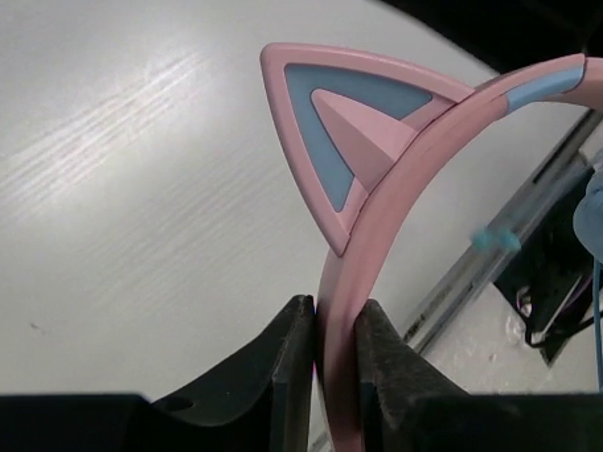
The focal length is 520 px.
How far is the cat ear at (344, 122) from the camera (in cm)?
12.4
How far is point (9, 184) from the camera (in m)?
0.33
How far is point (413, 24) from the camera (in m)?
0.50
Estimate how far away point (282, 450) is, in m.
0.08
